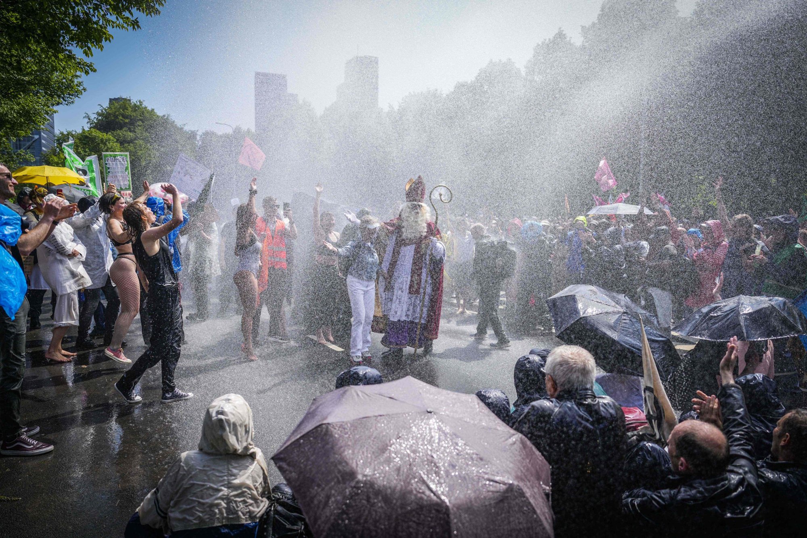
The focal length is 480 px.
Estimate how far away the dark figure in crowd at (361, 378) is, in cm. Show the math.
Opposite edges: (335, 381), (381, 375)
Real size ≈ 29.7 cm
Size in pixels = √((381 - 335)² + (381 - 375)²) = 46 px
Distance from the camera = focal length × real size / size in pixels = 480 × 29.7 / 46 = 309.9 cm
